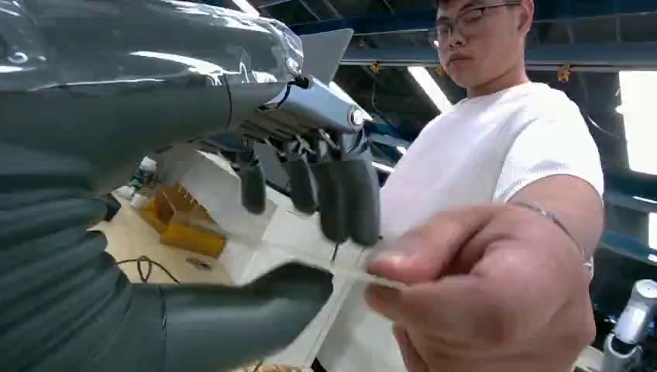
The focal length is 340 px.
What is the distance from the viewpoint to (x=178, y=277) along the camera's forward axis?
605 millimetres

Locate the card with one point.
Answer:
(352,269)
